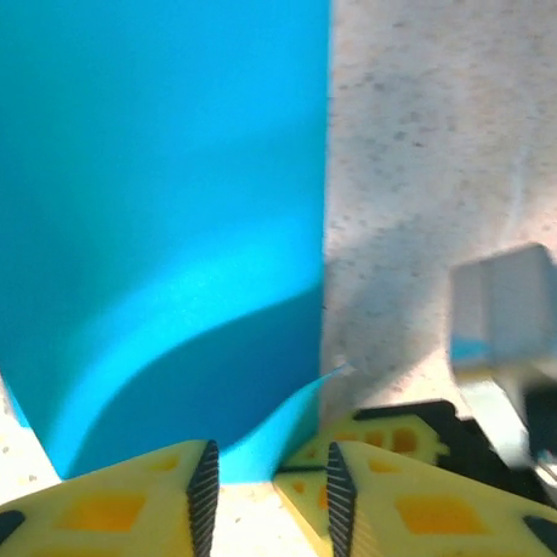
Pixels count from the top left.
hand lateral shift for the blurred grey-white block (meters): right: 0.051
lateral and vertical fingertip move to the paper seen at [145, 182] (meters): left: 0.031, then up: 0.045
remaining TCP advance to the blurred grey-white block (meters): 0.014
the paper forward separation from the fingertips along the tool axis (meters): 0.043
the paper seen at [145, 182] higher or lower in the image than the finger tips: higher
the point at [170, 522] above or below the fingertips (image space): below
